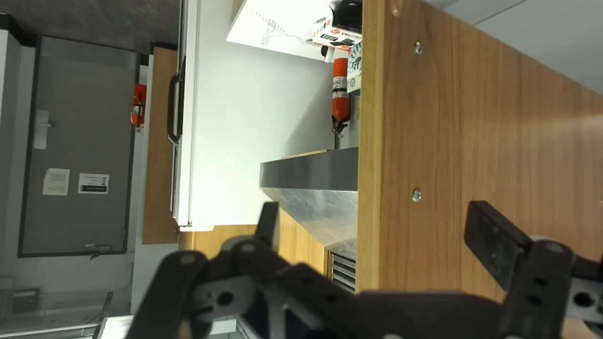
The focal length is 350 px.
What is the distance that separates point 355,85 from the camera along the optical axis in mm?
1392

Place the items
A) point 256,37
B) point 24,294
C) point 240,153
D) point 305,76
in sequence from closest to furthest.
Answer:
point 256,37 → point 240,153 → point 305,76 → point 24,294

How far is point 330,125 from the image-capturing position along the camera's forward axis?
1.791 metres

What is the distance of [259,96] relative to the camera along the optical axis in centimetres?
166.8

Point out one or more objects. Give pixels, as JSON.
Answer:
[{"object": "wooden panel", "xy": [443, 141]}]

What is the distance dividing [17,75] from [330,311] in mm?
4904

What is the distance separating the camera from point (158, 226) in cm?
355.7

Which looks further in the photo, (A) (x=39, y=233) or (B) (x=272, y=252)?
(A) (x=39, y=233)

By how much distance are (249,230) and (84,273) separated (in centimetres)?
257.3

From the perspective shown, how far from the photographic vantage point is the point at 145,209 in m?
3.537

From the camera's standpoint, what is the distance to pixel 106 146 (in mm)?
4007

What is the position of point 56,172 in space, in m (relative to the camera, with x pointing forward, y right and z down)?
(3.828, -2.728, 0.030)

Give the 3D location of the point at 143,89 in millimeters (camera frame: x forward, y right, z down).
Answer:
(4148, -1911, -963)

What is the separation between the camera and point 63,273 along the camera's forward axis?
379.2 cm

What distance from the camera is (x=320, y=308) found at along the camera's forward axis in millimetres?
82

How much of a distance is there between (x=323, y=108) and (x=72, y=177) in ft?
11.269

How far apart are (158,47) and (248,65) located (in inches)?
106.28

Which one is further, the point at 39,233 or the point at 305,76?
the point at 39,233
